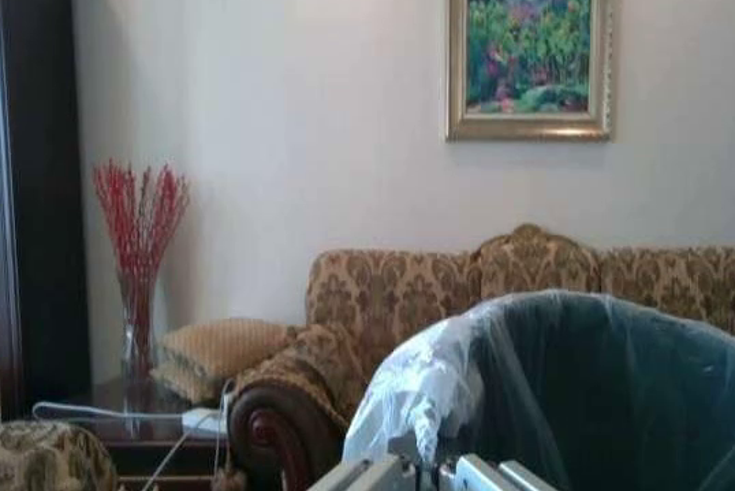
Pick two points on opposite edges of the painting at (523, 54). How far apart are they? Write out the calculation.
Real size: about 78.4 cm
Opposite edges: (450, 54), (609, 54)
Size in the image = 609 - 450 = 159 px
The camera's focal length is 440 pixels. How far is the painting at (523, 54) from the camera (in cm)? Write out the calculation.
Distance from the camera = focal length * real size / size in the image = 440 * 78.4 / 159 = 217.0 cm
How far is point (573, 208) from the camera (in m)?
2.210
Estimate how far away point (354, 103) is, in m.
2.200
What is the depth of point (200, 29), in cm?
219.4
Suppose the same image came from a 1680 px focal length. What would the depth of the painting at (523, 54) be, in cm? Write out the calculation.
Distance from the camera = focal length * real size / size in the image = 1680 * 78.4 / 159 = 828.4 cm
